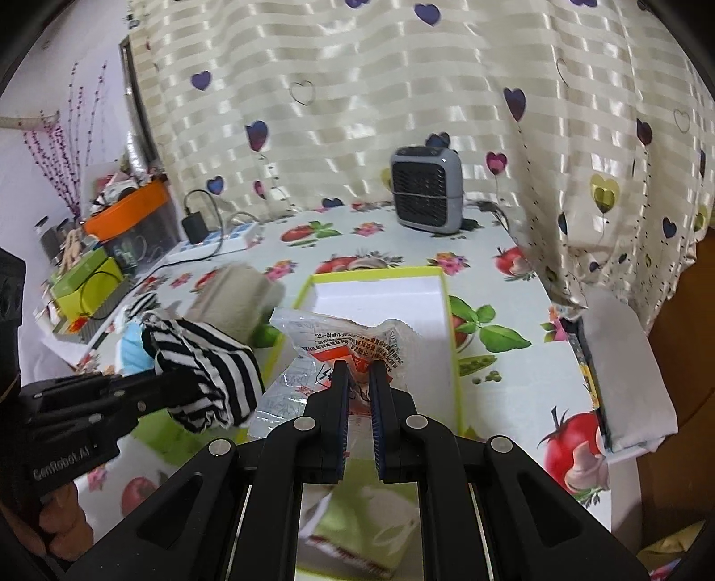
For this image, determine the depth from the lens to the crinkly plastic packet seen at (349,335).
Roughly 12.5 cm from the viewpoint.

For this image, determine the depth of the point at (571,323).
Roughly 52.0 cm from the viewpoint.

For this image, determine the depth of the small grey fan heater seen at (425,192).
Roughly 37.1 cm from the viewpoint.

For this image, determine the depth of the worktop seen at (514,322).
Roughly 24.2 cm from the viewpoint.

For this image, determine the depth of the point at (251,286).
Roughly 29.4 cm from the viewpoint.

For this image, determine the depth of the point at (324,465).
Roughly 6.5 cm from the viewpoint.

